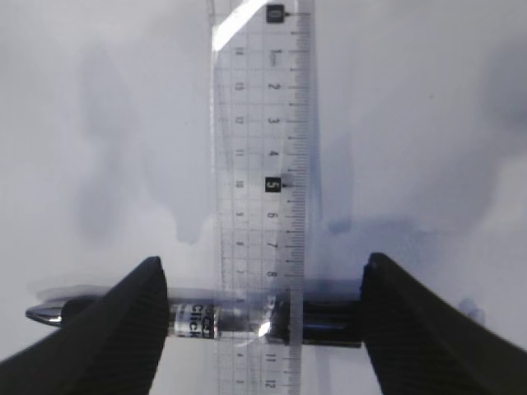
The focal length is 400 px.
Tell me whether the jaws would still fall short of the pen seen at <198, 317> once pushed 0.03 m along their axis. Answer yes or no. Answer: No
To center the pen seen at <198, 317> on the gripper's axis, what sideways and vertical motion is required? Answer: Correction is 0.022 m to the left and 0.031 m down.
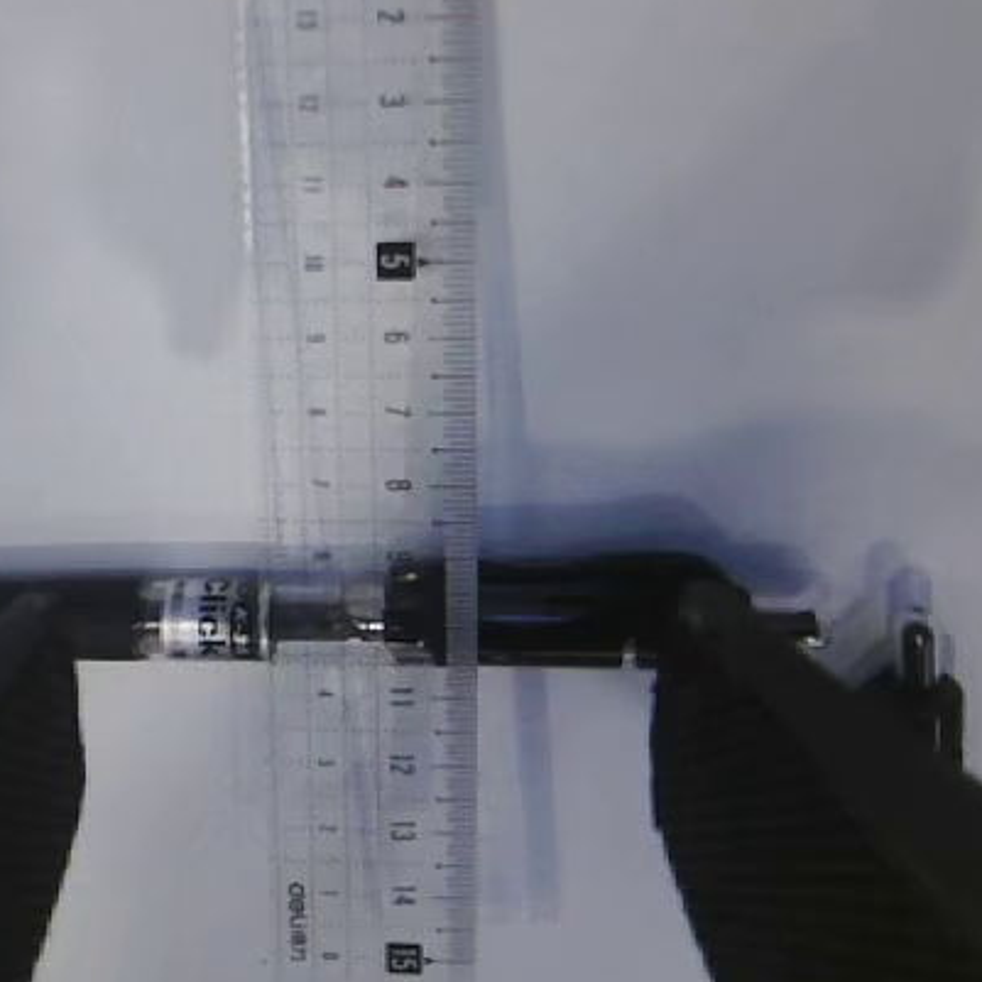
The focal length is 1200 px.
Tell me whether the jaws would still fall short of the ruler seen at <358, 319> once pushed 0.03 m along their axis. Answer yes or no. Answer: Yes
